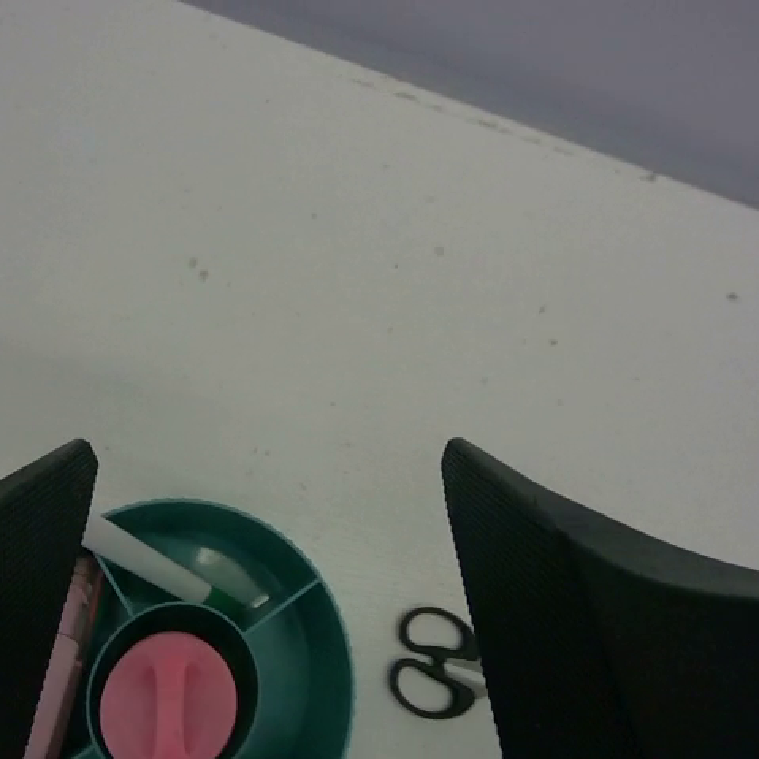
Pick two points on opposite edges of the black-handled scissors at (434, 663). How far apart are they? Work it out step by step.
Physical span ≈ 6.0 cm
Edge pixels: (428, 718), (441, 608)
Span in the image = √((441 - 428)² + (718 - 608)²) = 111 px
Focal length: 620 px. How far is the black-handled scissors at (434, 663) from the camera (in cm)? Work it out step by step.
Distance from the camera = focal length × physical span / span in the image = 620 × 6.0 / 111 = 33.5 cm
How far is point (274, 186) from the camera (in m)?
0.457
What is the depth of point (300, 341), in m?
0.413
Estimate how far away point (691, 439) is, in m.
0.452
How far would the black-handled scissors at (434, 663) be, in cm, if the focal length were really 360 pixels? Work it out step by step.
Distance from the camera = focal length × physical span / span in the image = 360 × 6.0 / 111 = 19.5 cm
